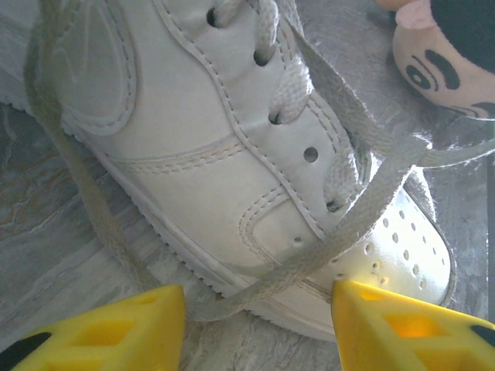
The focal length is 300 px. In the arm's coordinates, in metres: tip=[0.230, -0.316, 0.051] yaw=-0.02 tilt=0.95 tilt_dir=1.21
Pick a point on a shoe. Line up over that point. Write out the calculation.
Shoe: at (215, 131)
Going straight down, the gripper lands at: (249, 301)
Gap right in the image: about -0.025 m
Gap up in the image: about 0.037 m
Image right, in the arm's axes = (cos(yaw), sin(yaw)) = (cos(-0.02), sin(-0.02)) = (1.000, -0.020)
Image up, in the arm's axes = (-sin(yaw), cos(yaw)) = (0.020, 1.000)
Move = gap right * image right + gap up * image up = -0.025 * (1.000, -0.020) + 0.037 * (0.020, 1.000) = (-0.024, 0.037) m
New position = tip + move = (0.230, -0.316) + (-0.024, 0.037) = (0.206, -0.279) m
Length of the move = sqrt((-0.024)^2 + 0.037^2) = 0.044 m
Lined up before the move (within 0.02 m)? 0.044 >= 0.02, so no
